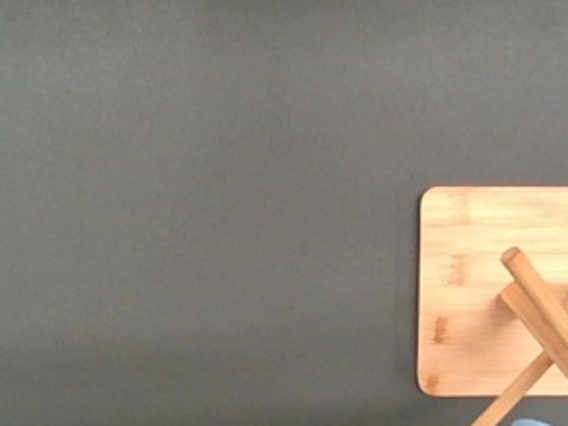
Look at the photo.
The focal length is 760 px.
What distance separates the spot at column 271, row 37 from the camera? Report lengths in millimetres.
554
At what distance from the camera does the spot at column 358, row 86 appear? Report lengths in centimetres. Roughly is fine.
55
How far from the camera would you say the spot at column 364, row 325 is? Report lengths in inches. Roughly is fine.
22
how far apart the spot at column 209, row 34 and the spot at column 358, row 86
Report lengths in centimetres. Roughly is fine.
11
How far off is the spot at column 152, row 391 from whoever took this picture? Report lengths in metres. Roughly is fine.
0.59
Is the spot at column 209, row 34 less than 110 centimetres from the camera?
yep
